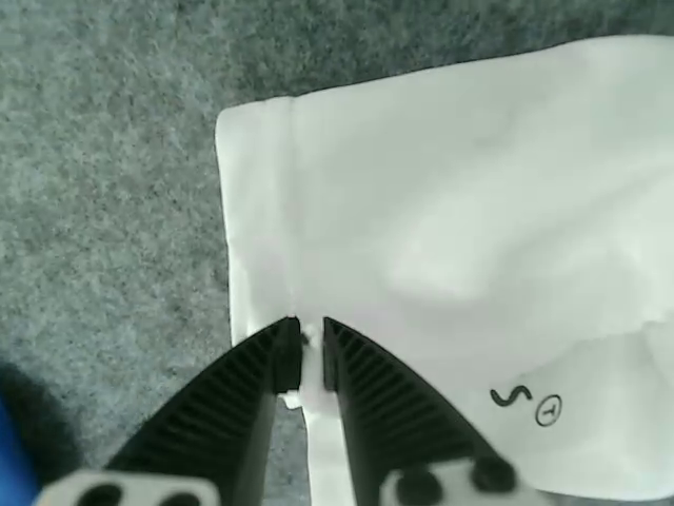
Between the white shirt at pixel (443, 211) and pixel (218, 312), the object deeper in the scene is pixel (218, 312).
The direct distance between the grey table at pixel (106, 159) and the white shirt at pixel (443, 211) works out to 4 inches.
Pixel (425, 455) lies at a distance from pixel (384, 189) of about 3 inches.
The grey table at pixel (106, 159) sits 6 inches from the camera.
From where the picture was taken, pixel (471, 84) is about 5 inches away.
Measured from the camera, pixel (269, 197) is 5 inches away.
